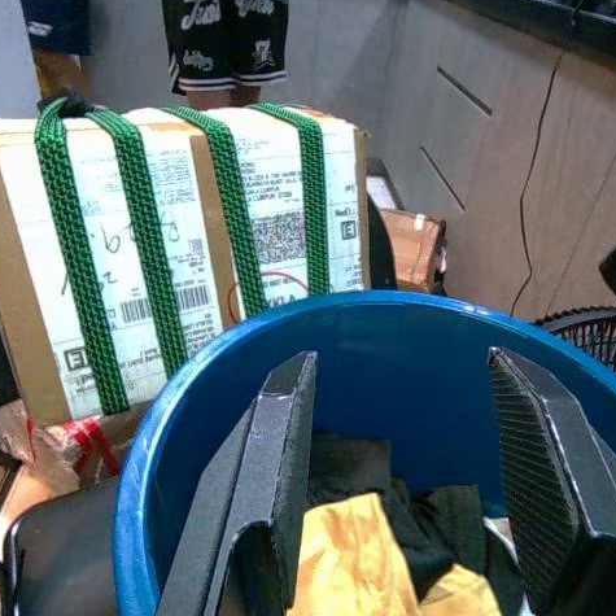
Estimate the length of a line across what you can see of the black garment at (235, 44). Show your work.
Physical size ≈ 24.4 cm
Endpoints: (167, 44), (284, 44)
Apparent size = 284 − 167 = 117 px
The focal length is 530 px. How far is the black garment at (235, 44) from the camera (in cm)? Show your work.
Distance from the camera = focal length × physical size / apparent size = 530 × 24.4 / 117 = 110.5 cm
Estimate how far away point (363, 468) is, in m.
0.329
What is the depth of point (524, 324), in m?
0.371
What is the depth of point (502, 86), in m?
1.097
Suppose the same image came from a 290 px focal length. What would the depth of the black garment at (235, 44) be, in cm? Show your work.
Distance from the camera = focal length × physical size / apparent size = 290 × 24.4 / 117 = 60.5 cm
